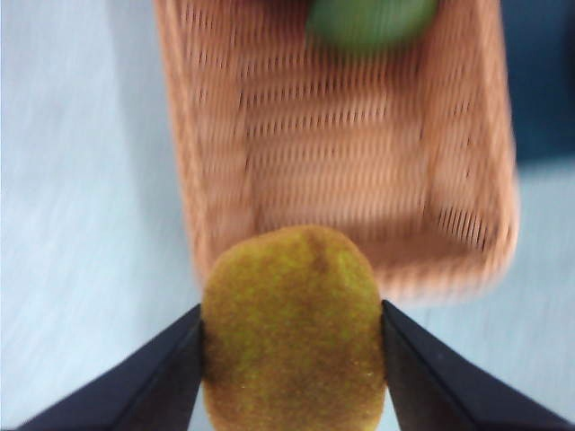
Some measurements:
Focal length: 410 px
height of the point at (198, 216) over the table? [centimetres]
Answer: Its height is 6.0 centimeters.
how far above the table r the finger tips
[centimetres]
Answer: The tips are 18.7 centimeters up.
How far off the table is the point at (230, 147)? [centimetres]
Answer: It's 2.5 centimeters up.
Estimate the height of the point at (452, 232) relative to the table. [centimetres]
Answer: It's 3.3 centimeters up.
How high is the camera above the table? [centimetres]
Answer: The camera is at 30.9 centimeters.
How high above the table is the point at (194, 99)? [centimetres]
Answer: Its height is 5.4 centimeters.
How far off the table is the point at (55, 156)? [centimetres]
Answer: Its height is 0.0 centimeters.
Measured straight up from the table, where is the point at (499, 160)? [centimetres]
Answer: Its height is 6.5 centimeters.
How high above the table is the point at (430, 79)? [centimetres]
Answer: Its height is 2.7 centimeters.
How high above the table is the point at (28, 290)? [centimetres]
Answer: It's 0.0 centimeters up.
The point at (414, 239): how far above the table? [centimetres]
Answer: Its height is 1.8 centimeters.
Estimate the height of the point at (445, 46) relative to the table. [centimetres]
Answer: It's 4.4 centimeters up.
